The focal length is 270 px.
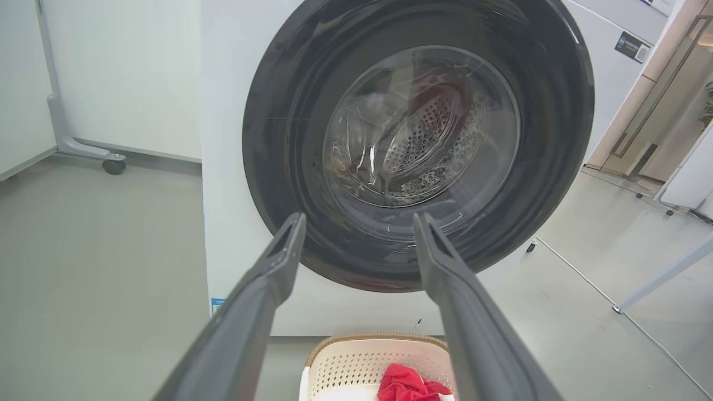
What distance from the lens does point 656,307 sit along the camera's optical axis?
1140 mm

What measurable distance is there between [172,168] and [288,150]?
3.395 feet

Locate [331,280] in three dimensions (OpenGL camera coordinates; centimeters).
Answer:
(-5.4, -13.1, -52.9)

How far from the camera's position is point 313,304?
0.564 m

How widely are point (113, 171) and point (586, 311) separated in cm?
191.1

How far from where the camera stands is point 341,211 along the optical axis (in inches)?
17.48

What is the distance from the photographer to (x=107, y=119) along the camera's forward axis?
100.2cm

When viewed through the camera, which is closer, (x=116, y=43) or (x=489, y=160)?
(x=489, y=160)

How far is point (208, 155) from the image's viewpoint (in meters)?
0.371

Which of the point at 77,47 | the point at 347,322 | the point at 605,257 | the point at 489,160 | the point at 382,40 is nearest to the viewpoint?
the point at 382,40

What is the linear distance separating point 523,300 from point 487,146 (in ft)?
2.584

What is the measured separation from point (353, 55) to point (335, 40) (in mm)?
26

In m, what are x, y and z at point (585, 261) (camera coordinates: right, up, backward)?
(1.155, -0.244, -1.350)

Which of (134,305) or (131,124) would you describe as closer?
(134,305)

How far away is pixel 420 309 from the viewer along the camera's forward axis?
619 mm

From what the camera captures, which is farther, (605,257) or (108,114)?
(605,257)

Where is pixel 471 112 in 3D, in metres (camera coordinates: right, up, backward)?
(0.171, 0.154, -0.409)

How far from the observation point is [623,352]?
873 mm

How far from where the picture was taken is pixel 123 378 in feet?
1.547

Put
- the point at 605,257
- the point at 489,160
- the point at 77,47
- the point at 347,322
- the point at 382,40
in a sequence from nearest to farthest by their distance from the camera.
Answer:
the point at 382,40 < the point at 489,160 < the point at 347,322 < the point at 77,47 < the point at 605,257

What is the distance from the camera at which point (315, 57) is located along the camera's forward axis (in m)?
0.306

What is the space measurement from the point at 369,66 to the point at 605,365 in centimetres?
111.6

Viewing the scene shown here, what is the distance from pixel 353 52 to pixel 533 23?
0.208 meters
